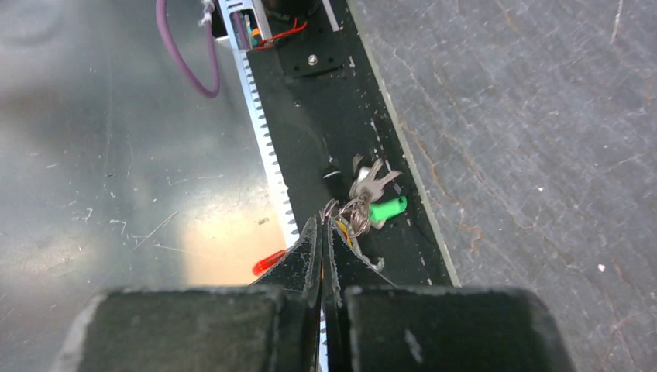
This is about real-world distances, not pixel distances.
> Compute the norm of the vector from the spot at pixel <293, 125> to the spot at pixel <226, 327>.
About 0.34 m.
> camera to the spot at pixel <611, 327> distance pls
That's 0.33 m.
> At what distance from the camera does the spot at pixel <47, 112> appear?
I'd estimate 0.36 m.
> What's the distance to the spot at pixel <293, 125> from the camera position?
It's roughly 0.37 m from the lens.
